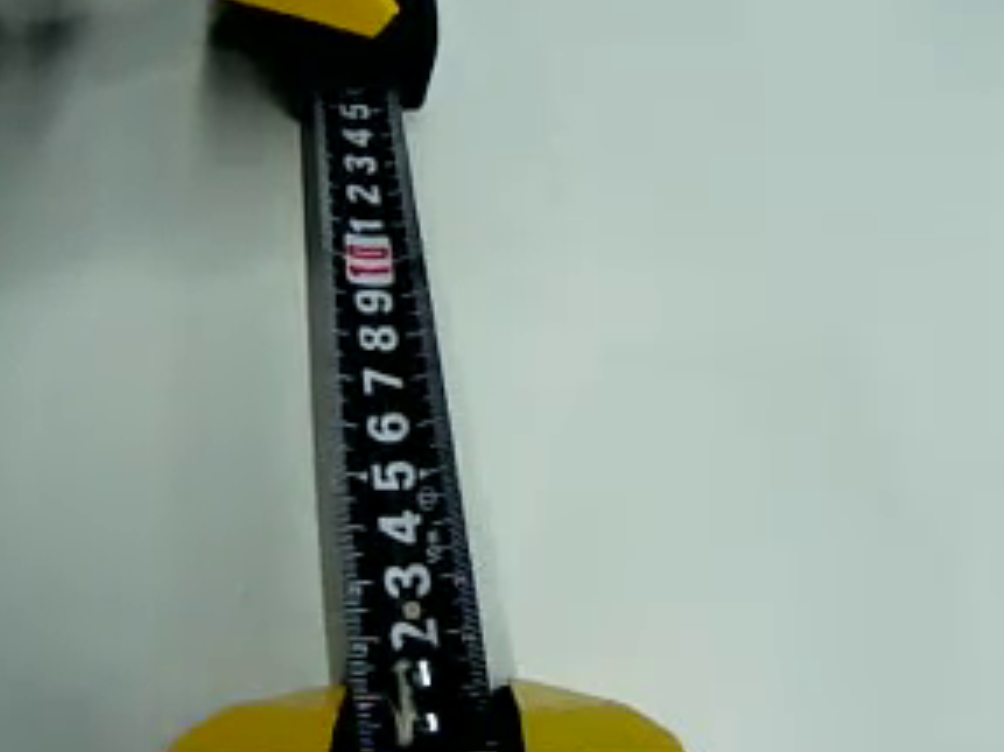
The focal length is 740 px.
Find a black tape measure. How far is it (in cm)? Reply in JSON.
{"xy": [400, 568], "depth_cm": 12.4}
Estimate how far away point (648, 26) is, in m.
0.222
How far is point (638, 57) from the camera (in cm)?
21.3
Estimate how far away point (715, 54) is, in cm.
21.5
